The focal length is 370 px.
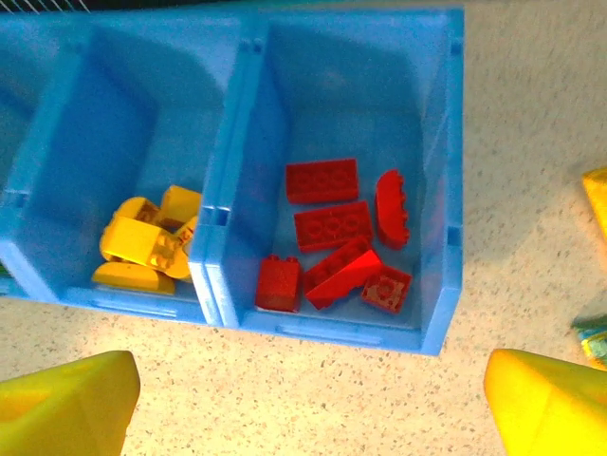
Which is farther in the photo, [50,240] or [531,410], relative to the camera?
[50,240]

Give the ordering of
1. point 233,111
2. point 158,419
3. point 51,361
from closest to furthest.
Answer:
1. point 233,111
2. point 158,419
3. point 51,361

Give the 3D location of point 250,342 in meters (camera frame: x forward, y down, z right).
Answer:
(0.321, 0.096, -0.047)

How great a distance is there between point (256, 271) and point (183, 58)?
0.201 m

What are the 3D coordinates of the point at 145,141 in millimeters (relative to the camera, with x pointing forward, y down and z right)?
(385, -94, -166)

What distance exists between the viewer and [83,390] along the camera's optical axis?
7.3 centimetres

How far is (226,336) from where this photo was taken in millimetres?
325

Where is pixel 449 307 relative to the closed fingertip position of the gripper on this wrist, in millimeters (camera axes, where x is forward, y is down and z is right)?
(121, 9, 82)

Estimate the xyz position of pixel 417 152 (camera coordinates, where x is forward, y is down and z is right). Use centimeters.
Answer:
(34.5, -7.4, 10.5)

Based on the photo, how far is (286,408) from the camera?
0.988 ft

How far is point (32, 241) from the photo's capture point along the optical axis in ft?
0.876

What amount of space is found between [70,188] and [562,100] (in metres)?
0.447

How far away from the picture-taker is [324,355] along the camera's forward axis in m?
0.310

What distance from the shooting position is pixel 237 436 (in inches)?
11.79

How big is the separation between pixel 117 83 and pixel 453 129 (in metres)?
0.294

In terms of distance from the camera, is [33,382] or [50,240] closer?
[33,382]

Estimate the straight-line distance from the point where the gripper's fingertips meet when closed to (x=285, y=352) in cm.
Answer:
23.2

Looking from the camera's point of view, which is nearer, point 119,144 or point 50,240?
point 50,240

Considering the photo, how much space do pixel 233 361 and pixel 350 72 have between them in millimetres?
265

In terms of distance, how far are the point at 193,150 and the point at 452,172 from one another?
26.3 centimetres

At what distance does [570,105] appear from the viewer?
0.347m

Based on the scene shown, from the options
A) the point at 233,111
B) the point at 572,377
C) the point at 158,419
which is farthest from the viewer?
the point at 158,419

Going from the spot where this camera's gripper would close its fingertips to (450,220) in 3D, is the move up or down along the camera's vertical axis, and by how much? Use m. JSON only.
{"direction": "up", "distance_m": 0.041}

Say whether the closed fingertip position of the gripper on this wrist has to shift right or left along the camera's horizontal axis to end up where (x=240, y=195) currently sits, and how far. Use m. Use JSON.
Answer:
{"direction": "left", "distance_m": 0.045}

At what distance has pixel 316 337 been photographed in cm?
26.5

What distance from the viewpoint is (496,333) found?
297 mm

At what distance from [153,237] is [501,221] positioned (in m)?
0.293
